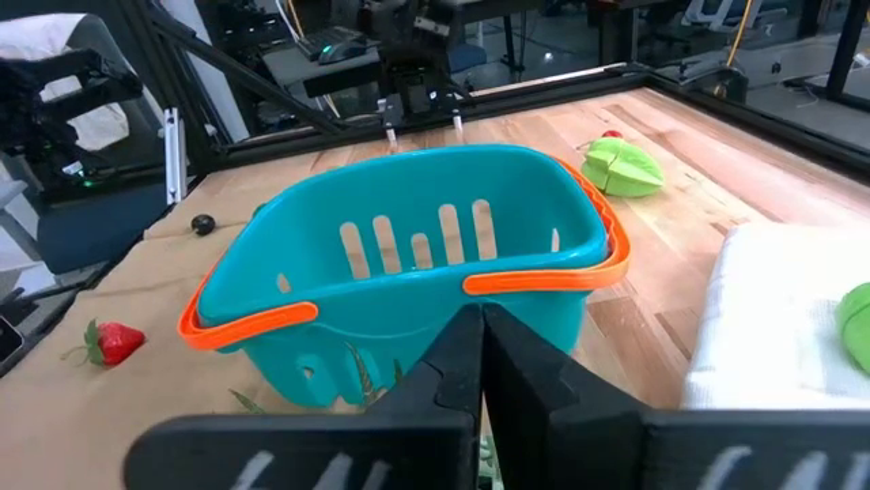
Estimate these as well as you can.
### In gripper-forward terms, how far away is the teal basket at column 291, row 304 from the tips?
about 81 mm

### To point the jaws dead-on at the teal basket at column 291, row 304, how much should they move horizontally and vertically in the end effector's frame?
80 mm left, 39 mm down

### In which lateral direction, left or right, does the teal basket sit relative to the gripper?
left

